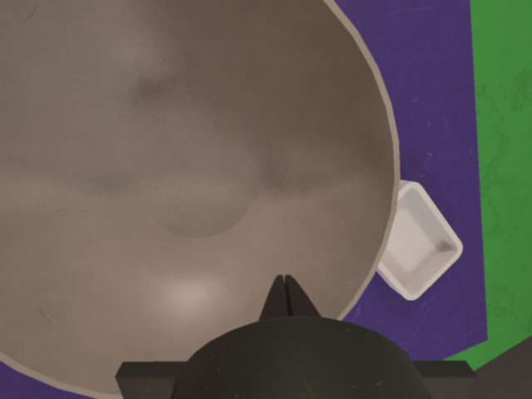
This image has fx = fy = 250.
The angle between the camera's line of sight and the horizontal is 74°.
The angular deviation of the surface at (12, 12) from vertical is 20°.
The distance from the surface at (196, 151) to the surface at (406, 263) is 18.7 cm.
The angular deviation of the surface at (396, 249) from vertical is 90°.
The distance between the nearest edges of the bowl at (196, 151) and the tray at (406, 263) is 3.7 cm.
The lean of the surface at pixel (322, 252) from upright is 32°.
